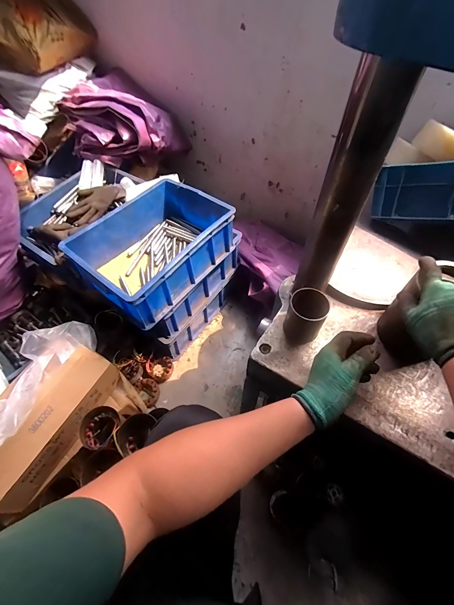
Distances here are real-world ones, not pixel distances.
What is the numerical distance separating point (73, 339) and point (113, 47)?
110.3 cm

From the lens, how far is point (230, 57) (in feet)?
2.968

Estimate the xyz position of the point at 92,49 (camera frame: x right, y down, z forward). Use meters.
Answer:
(-0.523, -0.985, 1.117)

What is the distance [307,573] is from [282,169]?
1189 mm

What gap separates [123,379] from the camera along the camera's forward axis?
83.2 centimetres

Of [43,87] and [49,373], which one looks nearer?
[49,373]

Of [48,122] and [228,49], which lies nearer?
[228,49]

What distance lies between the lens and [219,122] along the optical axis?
1.065m

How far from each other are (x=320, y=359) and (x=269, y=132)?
88.3cm

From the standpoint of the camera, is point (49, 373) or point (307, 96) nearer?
point (49, 373)

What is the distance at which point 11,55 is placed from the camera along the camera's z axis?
0.894 meters

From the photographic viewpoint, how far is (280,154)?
103.5cm

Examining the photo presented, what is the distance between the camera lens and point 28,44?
0.917 meters

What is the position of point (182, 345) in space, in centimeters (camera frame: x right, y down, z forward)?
(-15.8, 15.3, 101.7)

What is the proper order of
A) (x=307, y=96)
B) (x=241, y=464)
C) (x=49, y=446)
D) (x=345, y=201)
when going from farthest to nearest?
1. (x=307, y=96)
2. (x=49, y=446)
3. (x=345, y=201)
4. (x=241, y=464)

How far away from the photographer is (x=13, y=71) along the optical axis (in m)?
0.949

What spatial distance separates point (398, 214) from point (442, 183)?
9.6 centimetres

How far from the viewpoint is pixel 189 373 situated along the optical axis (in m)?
0.972

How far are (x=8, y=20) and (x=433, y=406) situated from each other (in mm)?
1557

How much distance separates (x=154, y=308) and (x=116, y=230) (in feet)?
0.940

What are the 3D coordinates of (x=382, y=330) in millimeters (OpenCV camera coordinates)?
(298, 53, 548)

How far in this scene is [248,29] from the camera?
82.1 centimetres

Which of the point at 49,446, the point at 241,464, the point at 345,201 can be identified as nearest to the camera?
the point at 241,464
